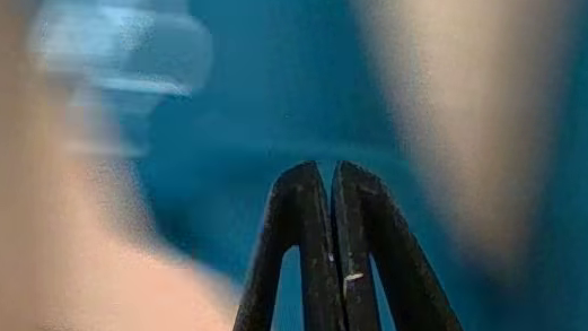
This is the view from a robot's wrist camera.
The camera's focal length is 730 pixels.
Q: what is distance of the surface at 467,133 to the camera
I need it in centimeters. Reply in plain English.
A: Measured from the camera, the surface at 467,133 is 27.3 centimeters away.
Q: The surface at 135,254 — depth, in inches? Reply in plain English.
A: The z-distance from the camera to the surface at 135,254 is 13.0 inches.
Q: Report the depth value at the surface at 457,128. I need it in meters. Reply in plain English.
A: The camera is separated from the surface at 457,128 by 0.273 meters.
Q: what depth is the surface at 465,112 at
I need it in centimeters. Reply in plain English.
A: The distance between the lens and the surface at 465,112 is 27.2 centimeters.
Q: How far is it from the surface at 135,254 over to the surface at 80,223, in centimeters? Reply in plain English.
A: The distance separating the surface at 135,254 and the surface at 80,223 is roughly 3.0 centimeters.
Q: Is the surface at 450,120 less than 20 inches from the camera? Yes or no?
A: yes
